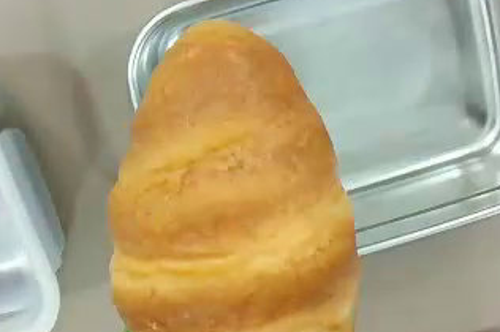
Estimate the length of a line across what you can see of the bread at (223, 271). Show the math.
True size ≈ 4.7 cm
Endpoints: (111, 274), (357, 269)
Size in the image = sqrt((357 - 111)^2 + (274 - 269)^2) = 246 px
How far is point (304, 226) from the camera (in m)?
0.10
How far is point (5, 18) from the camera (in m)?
0.27
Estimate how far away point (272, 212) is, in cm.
9.8
